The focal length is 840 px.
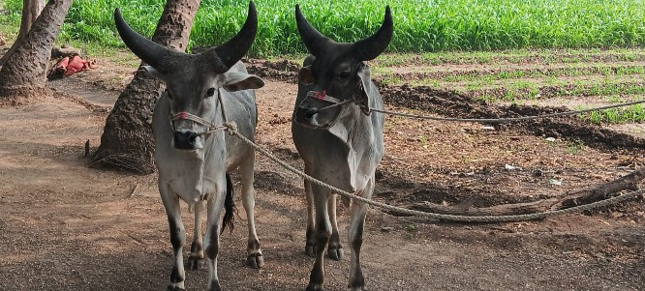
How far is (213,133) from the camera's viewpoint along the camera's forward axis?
5.65 metres

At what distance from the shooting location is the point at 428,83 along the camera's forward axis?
51.5 feet

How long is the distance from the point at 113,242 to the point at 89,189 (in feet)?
5.66

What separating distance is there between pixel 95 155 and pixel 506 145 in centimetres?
497

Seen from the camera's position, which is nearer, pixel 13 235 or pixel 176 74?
pixel 176 74

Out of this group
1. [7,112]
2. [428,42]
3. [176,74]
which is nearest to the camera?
[176,74]

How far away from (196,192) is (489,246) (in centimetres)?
268

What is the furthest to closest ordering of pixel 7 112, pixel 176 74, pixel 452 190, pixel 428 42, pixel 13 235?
pixel 428 42 → pixel 7 112 → pixel 452 190 → pixel 13 235 → pixel 176 74

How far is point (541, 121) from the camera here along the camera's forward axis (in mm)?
11777

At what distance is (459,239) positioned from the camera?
721 centimetres

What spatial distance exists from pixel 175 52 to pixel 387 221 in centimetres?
293

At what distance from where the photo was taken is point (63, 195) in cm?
832

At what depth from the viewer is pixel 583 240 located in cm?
703

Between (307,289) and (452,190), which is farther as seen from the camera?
(452,190)

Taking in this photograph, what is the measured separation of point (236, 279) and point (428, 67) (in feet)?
41.3

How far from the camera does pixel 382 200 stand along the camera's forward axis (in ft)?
27.0

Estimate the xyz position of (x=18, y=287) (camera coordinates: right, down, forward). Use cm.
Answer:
(-213, 100, 587)

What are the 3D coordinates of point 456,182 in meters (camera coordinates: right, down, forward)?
(1.38, 0.38, 8.73)

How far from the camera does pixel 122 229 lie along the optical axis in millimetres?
7313

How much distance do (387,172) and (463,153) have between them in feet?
4.82

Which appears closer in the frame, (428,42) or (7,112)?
(7,112)

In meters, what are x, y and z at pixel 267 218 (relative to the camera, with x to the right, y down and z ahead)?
(-0.50, 0.67, 7.73)

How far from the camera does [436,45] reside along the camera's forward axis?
20875 mm
